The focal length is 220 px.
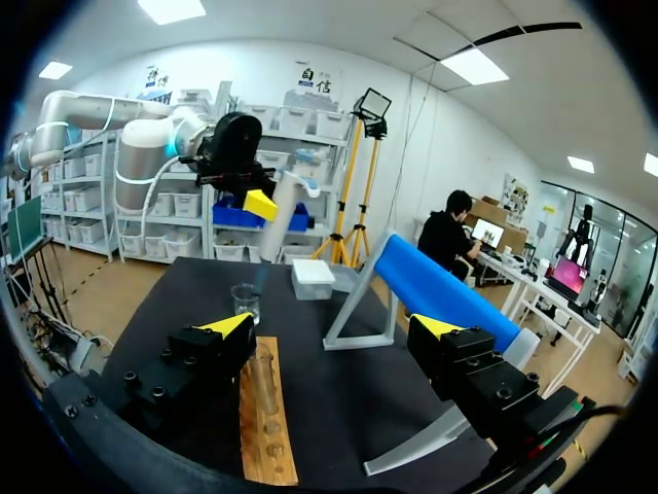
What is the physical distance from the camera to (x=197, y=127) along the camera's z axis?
0.268 meters

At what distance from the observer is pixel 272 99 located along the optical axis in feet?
6.246

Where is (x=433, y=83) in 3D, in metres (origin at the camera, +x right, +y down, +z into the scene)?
(1.353, -2.124, 2.138)

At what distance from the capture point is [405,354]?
16.80 inches

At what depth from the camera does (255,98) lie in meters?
1.852

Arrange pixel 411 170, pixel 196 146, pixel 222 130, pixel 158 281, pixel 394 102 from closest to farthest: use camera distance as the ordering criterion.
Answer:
1. pixel 222 130
2. pixel 196 146
3. pixel 158 281
4. pixel 394 102
5. pixel 411 170

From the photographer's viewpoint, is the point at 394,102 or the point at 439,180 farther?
the point at 439,180

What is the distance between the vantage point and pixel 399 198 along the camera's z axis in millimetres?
2637

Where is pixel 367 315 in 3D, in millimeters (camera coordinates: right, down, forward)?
(92, 202, 560)

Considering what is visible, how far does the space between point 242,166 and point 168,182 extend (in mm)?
2365

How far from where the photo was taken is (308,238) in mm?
2365

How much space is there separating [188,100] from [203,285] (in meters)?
1.861

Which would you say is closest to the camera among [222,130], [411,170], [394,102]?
[222,130]

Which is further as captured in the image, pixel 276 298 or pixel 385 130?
pixel 385 130

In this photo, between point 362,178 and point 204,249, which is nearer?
point 204,249

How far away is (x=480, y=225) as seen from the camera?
1805mm

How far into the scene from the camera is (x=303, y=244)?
2355 millimetres

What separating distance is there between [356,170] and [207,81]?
206.5 cm

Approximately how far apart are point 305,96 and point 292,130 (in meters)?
0.696

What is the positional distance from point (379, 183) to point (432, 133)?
1080 millimetres

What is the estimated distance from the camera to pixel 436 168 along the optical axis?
2626 millimetres

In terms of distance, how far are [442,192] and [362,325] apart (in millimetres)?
2859

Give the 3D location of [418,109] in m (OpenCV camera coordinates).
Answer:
(1.103, -1.691, 2.274)
